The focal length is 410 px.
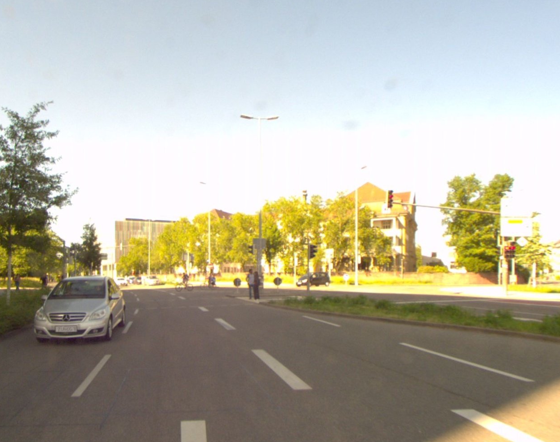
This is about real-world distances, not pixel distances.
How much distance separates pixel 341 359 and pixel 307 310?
26.5 feet

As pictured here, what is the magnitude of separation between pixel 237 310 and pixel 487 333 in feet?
30.7

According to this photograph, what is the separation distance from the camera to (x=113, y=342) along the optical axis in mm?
9456

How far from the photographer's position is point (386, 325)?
1268 centimetres

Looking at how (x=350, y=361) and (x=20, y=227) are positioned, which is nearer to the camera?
(x=350, y=361)

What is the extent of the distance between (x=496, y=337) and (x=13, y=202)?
13258 millimetres

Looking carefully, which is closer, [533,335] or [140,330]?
[533,335]

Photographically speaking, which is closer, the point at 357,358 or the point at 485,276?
the point at 357,358

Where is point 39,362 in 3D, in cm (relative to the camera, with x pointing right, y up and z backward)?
(-477, -277, -705)

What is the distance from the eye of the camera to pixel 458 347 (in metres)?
8.99

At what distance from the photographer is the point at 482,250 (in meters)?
85.8

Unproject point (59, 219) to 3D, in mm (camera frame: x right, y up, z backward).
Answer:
(-7892, 163, -13444)

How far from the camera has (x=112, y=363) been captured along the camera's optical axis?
715cm

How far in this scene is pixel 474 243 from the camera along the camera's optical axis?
9060 cm

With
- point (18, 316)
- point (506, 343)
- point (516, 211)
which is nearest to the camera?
point (506, 343)

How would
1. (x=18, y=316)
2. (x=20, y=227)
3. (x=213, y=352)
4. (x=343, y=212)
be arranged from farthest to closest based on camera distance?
(x=343, y=212)
(x=20, y=227)
(x=18, y=316)
(x=213, y=352)

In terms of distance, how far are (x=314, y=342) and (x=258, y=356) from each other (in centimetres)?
205

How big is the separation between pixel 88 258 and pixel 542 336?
2738cm

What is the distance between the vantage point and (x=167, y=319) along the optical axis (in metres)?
14.4

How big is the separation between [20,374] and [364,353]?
656 cm

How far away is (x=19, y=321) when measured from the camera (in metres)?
9.98

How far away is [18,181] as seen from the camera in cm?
1136

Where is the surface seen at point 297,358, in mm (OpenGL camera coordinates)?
(282, -2620, -7789)
